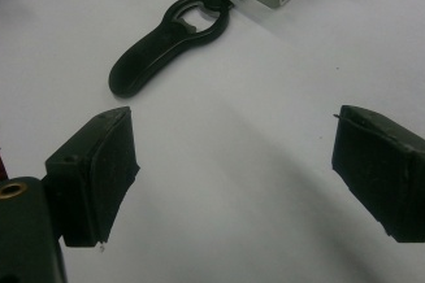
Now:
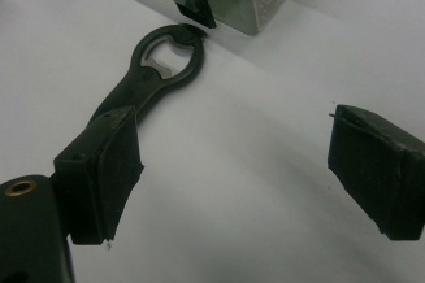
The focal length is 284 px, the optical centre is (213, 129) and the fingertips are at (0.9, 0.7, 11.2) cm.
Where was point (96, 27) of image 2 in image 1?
out of view
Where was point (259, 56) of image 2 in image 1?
[278, 28]
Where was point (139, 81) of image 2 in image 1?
[167, 33]
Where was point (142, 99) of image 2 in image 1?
[166, 47]
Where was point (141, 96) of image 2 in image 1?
[165, 45]
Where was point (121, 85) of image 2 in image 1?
[150, 35]
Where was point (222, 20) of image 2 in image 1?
out of view
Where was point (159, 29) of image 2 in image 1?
out of view
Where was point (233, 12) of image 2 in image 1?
out of view
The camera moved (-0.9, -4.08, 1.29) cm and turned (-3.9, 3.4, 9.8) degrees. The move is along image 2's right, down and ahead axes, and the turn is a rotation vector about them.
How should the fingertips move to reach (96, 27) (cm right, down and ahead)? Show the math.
Match in image 1: out of view, so can't triangulate
Depth ≈ 20.6 cm
Right of the camera ≈ -8.6 cm
Down from the camera ≈ -7.5 cm
From the fingertips = (right, down, depth) - fingertips = (-8.6, -7.5, 20.6) - (0.9, 0.7, 11.2) = (-9.5, -8.2, 9.4) cm
Would closing now pinch that exact spot? no
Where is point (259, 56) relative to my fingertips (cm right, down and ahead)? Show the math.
Match in image 1: (278, 28)
Lens distortion: small
With the camera's turn undone = (278, 28) rotated by (3.9, -3.4, -9.8) degrees = (242, -2)
Shift in y = -2 - 56 = -58 px
Pixels from centre = -2 - 129 = -131 px
Depth = (focal length · move down - pixels from centre · move ahead) / shift = (284 · (-4.08) - (-131) · 1.29) / (-58) = (-1158.72 - (-168.99)) / (-58) = -989.73 / (-58) = 17.1 cm
Right of the camera = (x - centre x) · depth / focal length = (259 - 213) · 17.1 / 284 = 2.8 cm
Down from the camera = (y - centre y) · depth / focal length = (56 - 129) · 17.1 / 284 = -4.4 cm
From the fingertips = (right, down, depth) - fingertips = (2.8, -4.4, 17.1) - (0.9, 0.7, 11.2) = (1.9, -5.1, 5.9) cm
Would closing now pinch that exact spot? no
